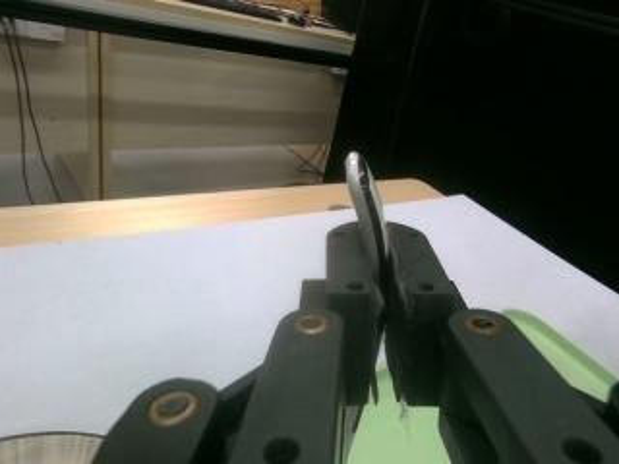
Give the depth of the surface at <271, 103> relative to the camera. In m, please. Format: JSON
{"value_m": 1.65}
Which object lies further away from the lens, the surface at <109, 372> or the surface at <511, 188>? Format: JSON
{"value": "surface at <511, 188>"}
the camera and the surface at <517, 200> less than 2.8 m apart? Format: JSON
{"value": true}
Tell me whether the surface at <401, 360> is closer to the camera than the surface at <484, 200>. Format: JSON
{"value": true}
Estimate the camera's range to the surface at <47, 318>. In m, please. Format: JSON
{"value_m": 0.31}
